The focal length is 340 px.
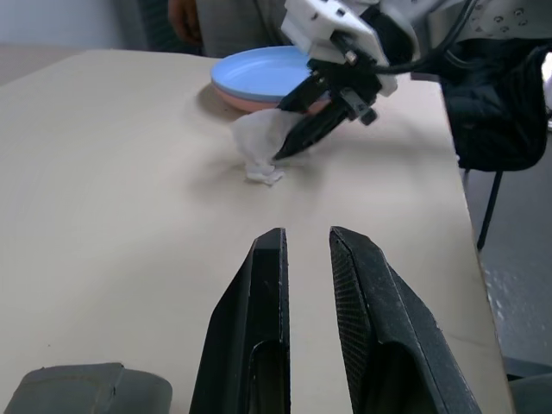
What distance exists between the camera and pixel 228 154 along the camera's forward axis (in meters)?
0.319

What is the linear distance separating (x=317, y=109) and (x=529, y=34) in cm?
18.2

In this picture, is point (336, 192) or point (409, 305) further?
point (336, 192)

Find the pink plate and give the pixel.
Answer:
[256, 105]

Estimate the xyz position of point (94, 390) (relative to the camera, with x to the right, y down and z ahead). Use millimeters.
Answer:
(-66, 66, 122)

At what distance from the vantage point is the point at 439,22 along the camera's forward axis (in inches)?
10.29

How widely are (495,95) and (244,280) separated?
37.70 inches

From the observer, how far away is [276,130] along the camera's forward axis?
28.9cm

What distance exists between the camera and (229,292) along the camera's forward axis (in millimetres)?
72

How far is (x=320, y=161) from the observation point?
0.308 m

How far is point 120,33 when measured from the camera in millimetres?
940

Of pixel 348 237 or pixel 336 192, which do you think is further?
pixel 336 192

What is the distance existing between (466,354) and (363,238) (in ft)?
0.457

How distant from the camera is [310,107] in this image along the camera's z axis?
0.306 m

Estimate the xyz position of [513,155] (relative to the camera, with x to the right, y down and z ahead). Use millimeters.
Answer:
(621, -137, 882)

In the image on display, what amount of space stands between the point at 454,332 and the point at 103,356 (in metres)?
0.184

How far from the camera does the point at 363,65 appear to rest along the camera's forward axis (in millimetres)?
226

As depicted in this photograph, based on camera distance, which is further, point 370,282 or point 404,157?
point 404,157
